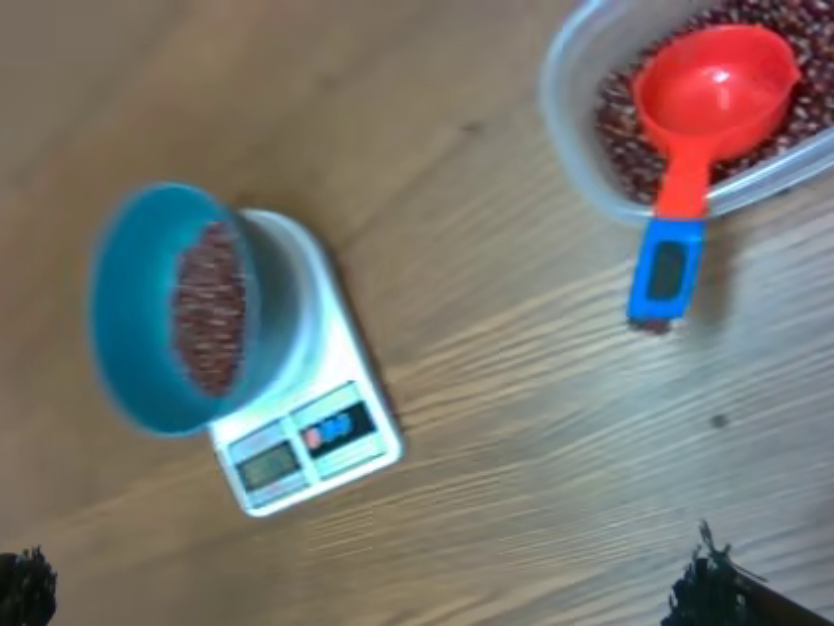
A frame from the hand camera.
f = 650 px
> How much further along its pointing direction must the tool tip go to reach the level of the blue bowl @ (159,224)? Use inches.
Something like 15.4 in.
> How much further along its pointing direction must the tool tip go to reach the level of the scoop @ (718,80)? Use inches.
Something like 10.3 in.
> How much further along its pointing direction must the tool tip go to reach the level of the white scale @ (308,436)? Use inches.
Something like 13.0 in.
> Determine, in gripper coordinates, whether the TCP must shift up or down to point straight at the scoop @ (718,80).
In the tool frame, the vertical direction toward the scoop @ (718,80) is up.
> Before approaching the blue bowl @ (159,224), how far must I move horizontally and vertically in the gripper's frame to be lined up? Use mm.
To line the gripper up with the blue bowl @ (159,224) in its own frame, it should move 154 mm left and 37 mm down.
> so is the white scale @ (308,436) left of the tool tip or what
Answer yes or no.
Yes.
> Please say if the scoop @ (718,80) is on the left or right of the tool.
Right, no doubt.
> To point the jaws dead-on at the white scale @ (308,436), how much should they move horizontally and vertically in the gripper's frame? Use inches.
The gripper should go 1.8 in left and 7.1 in down.
